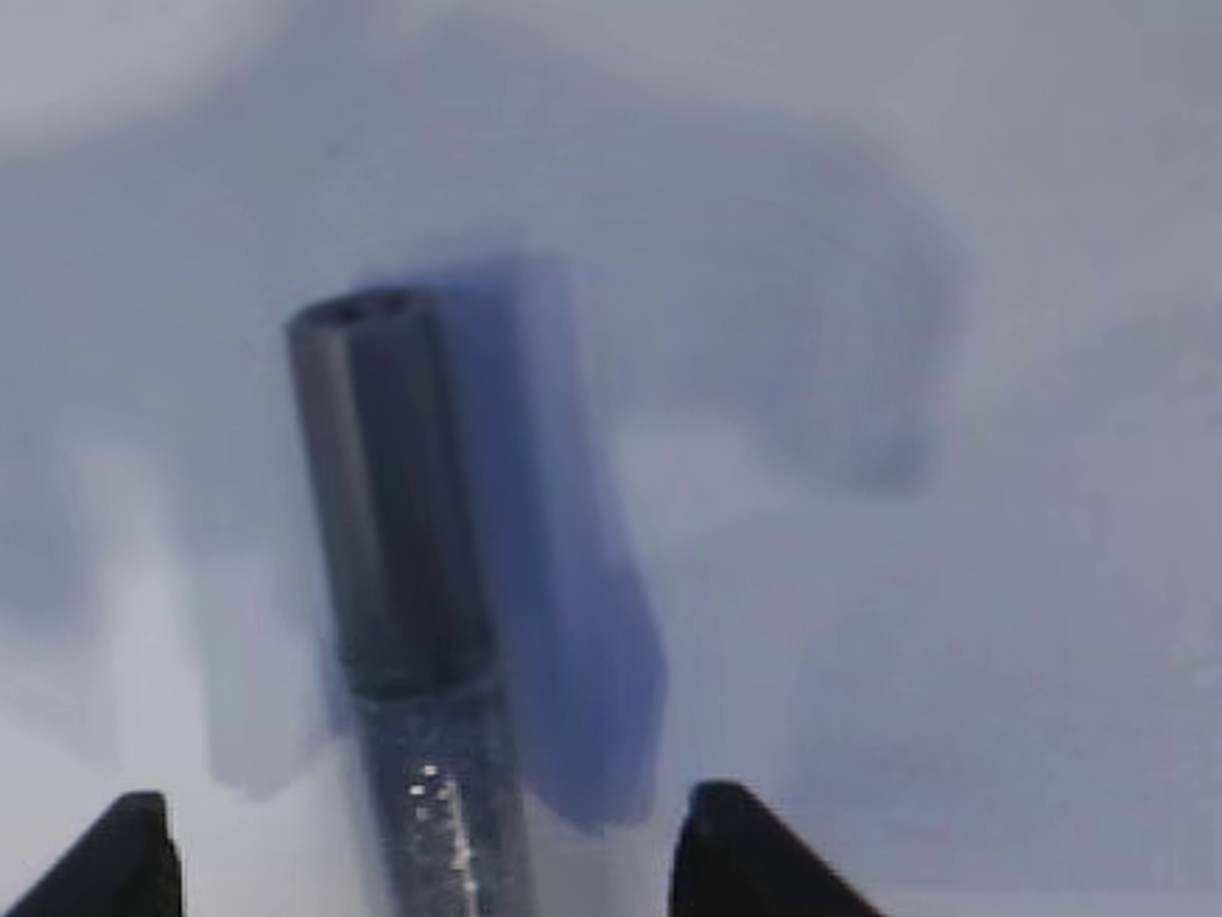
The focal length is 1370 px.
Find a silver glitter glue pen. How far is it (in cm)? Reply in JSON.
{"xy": [364, 353], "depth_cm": 10.6}
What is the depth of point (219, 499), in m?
0.12
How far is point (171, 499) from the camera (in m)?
0.13
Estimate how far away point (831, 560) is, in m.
0.12
